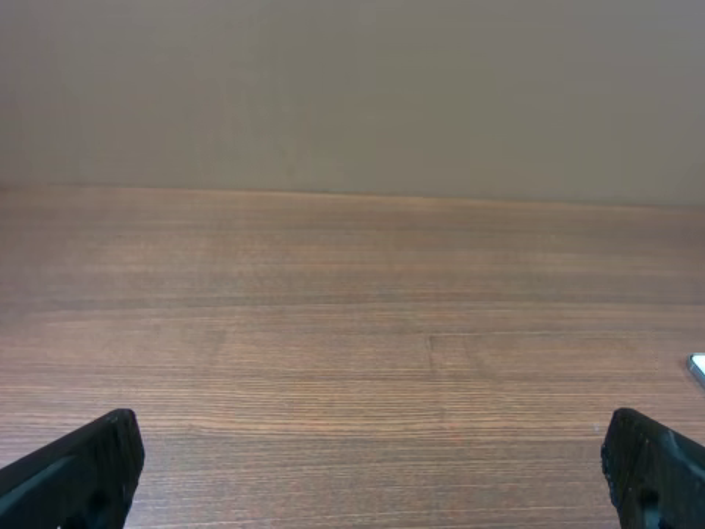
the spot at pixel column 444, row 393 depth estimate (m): 0.333
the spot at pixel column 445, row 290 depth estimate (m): 0.441
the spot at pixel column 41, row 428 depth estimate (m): 0.300
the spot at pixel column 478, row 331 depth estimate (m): 0.391
